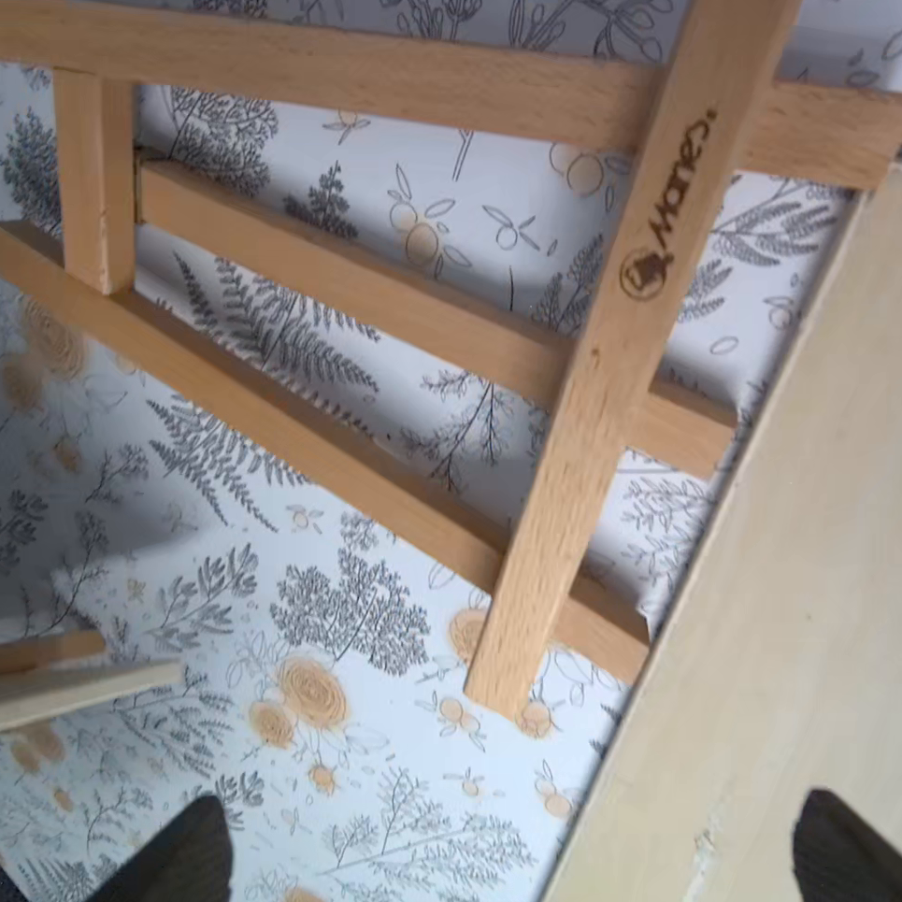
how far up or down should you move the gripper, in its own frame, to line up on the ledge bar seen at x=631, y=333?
The gripper should go 4.7 centimetres up.
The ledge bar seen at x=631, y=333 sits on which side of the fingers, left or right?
Confirmed: right.
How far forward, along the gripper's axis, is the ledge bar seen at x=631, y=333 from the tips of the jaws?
Close to 8.9 centimetres.
